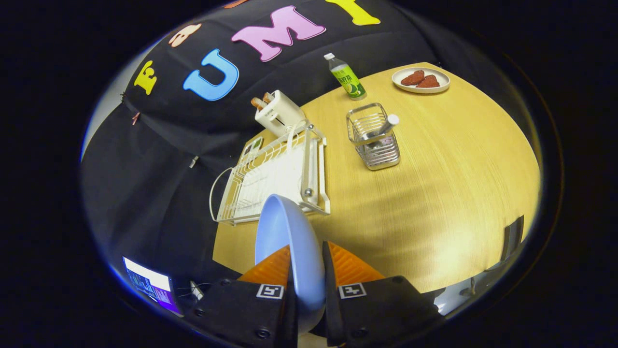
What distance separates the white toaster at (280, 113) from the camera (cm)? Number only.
46.0

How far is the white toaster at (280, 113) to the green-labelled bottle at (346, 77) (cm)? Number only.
24.7

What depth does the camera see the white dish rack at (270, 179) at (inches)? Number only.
19.0

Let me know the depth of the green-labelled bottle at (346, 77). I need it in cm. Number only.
36.1

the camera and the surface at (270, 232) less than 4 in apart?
no

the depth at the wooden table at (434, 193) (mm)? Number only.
197

